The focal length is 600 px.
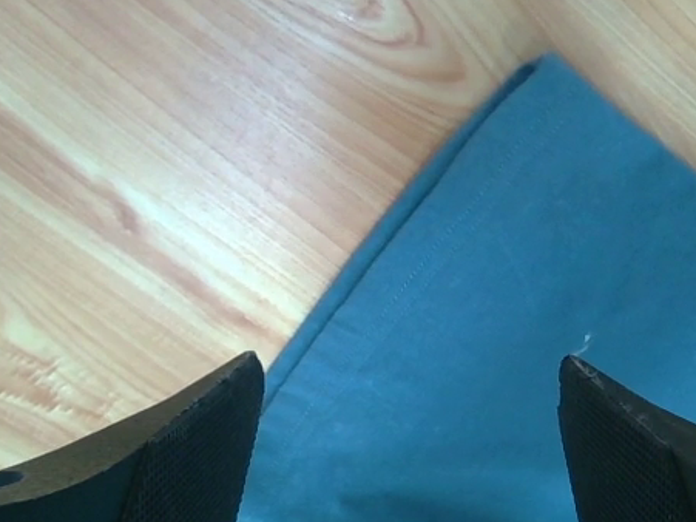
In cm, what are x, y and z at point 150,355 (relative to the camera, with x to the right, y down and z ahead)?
(-8.0, 3.9, 25.2)

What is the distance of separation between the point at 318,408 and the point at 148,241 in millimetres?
94

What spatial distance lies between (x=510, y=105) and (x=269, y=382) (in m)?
0.143

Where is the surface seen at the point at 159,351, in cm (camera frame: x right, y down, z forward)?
(-7.6, 3.7, 25.1)

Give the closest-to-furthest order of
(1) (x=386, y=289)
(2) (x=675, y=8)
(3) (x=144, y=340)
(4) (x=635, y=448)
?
(4) (x=635, y=448), (2) (x=675, y=8), (1) (x=386, y=289), (3) (x=144, y=340)

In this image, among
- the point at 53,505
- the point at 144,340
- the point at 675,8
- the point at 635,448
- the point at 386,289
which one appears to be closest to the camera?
the point at 53,505

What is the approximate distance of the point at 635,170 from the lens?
0.668 feet

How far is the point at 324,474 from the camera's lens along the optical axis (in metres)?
0.262

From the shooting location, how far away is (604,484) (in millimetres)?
106

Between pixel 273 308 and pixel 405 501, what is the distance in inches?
4.21

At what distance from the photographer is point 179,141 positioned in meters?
0.218

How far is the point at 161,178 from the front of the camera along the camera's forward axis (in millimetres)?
224

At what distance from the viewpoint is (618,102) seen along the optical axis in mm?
197

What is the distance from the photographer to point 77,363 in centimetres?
25.7

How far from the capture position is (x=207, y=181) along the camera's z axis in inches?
8.77

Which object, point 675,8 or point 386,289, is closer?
point 675,8

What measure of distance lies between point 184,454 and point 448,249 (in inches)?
5.57

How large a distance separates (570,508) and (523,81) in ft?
0.618

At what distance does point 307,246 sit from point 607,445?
0.470ft

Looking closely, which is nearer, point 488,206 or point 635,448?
point 635,448

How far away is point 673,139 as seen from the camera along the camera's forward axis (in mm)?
199

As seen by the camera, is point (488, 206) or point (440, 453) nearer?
point (488, 206)

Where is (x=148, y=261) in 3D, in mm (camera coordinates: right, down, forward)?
(-75, 1, 237)
